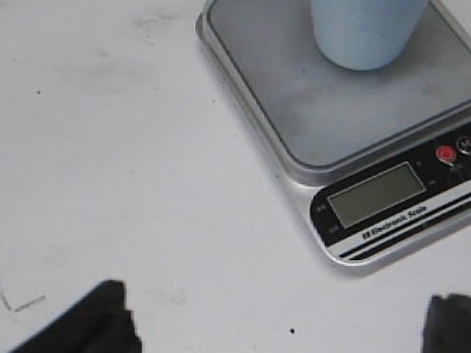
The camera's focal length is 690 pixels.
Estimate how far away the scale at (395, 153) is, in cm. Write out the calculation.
True size ≈ 14.6 cm
Opposite edges: (267, 150), (470, 39)
Size in the image = √((470 - 267)² + (150 - 39)²) = 231 px
Distance from the camera = focal length × true size / size in the image = 690 × 14.6 / 231 = 43.6 cm
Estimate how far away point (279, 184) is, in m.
0.417
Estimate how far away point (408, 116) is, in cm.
40.2
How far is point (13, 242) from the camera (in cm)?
39.4
